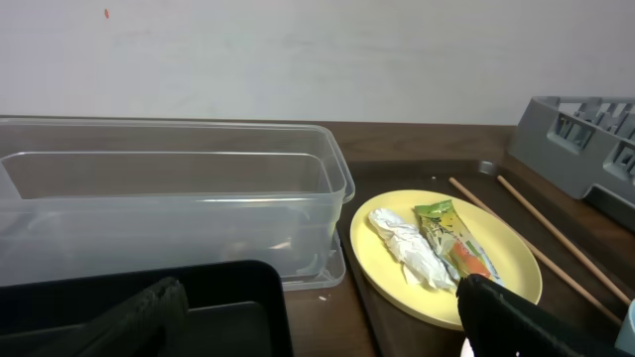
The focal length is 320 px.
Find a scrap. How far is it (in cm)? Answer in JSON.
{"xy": [407, 247], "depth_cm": 30.7}
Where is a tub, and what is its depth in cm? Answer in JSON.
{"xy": [170, 207], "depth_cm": 21.9}
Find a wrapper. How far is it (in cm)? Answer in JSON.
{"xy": [451, 238], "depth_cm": 33.3}
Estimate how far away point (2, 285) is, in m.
0.240
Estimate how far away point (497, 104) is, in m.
0.657
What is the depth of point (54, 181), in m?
0.324
